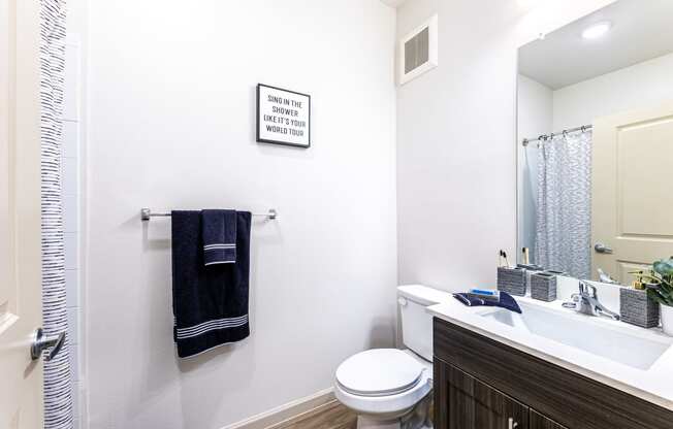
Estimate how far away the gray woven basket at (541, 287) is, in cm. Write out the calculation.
Opposite edges: (543, 272), (543, 301)
True size ~ 12.2 cm
Size in the image = 301 - 272 = 29 px
Focal length ~ 300 px
Distance = focal length * true size / size in the image = 300 * 12.2 / 29 = 126.2 cm
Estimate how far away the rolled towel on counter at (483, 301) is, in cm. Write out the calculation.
Opposite edges: (453, 294), (518, 304)
True size ~ 27.4 cm
Size in the image = sqrt((518 - 453)**2 + (304 - 294)**2) = 66 px
Distance = focal length * true size / size in the image = 300 * 27.4 / 66 = 124.5 cm
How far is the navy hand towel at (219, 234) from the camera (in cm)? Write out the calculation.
Opposite edges: (219, 209), (219, 264)
True size ~ 26.0 cm
Size in the image = 264 - 209 = 55 px
Distance = focal length * true size / size in the image = 300 * 26.0 / 55 = 141.8 cm
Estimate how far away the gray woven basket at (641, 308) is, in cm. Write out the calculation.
Opposite edges: (640, 289), (640, 327)
True size ~ 12.2 cm
Size in the image = 327 - 289 = 38 px
Distance = focal length * true size / size in the image = 300 * 12.2 / 38 = 96.3 cm
